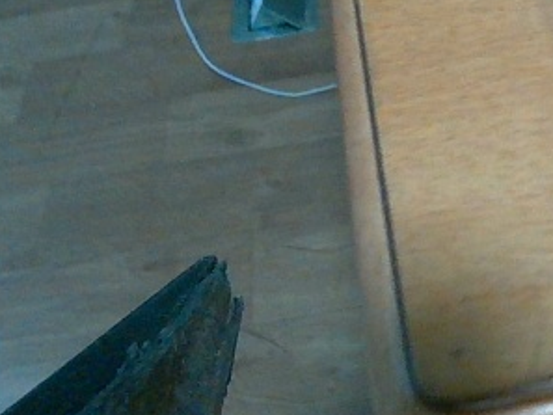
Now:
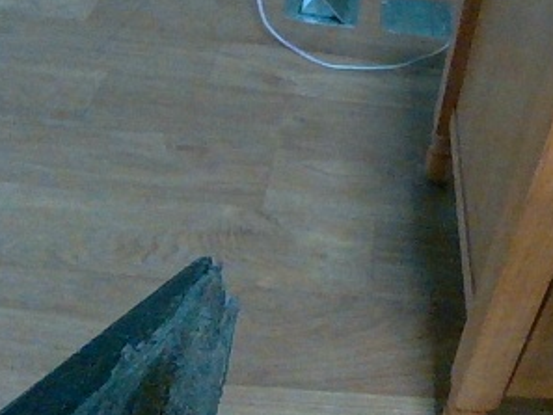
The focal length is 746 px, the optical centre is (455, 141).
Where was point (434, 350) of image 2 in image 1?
out of view
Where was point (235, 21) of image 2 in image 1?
[179, 67]
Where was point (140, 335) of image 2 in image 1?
on the gripper
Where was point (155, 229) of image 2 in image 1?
hidden
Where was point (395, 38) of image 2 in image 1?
hidden
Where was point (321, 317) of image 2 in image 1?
out of view
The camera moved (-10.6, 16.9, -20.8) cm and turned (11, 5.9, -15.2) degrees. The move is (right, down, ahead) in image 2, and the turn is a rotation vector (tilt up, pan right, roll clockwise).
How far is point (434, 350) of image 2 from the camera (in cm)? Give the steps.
In image 1: out of view, so can't triangulate
Depth by eye ~ 77.6 cm
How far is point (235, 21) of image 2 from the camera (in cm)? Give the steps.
In image 1: (179, 67)
Lens distortion: small
Corrected for the turn = (179, 67) rotated by (-11, -5.9, 15.2) degrees = (103, 126)
Shift in x = 103 - 235 = -132 px
Pixels from centre = 103 - 455 = -352 px
Depth = (focal length * move right - pixels from centre * move ahead) / shift = (746 * (-10.6) - (-352) * (-20.8)) / (-132) = (-7907.6 - 7321.6) / (-132) = -15229.2 / (-132) = 115.4 cm
